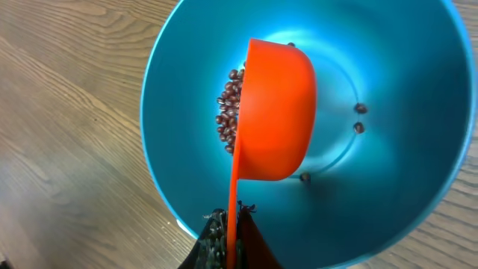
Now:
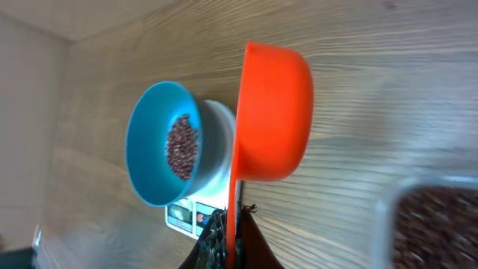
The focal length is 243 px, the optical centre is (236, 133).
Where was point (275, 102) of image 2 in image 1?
moved
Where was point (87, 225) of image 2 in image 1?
[24, 163]
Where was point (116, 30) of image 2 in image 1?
out of view
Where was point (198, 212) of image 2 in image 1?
hidden
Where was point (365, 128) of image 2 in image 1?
out of view
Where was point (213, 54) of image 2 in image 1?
out of view
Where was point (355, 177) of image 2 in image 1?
out of view
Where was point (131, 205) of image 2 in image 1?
[106, 161]
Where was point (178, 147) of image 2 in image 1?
hidden
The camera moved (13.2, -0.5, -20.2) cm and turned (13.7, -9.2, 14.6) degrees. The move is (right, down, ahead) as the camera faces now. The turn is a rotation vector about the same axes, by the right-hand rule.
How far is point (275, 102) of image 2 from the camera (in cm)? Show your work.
Match in image 1: it moved, so can't triangulate
Depth by eye ≈ 8.7 cm
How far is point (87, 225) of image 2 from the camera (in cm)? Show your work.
Match in image 1: (24, 163)
Lens distortion: small
Without the rotation = (24, 163) rotated by (-13.7, 9.2, -14.6) degrees = (91, 265)
Parallax in y = 265 - 225 = 40 px
Pixels from centre = 265 - 133 = 132 px
Depth = (focal length · move down - pixels from centre · move ahead) / parallax = (243 · (-0.5) - 132 · (-20.2)) / 40 = (-121.5 - (-2666.4)) / 40 = 2544.9 / 40 = 63.6 cm
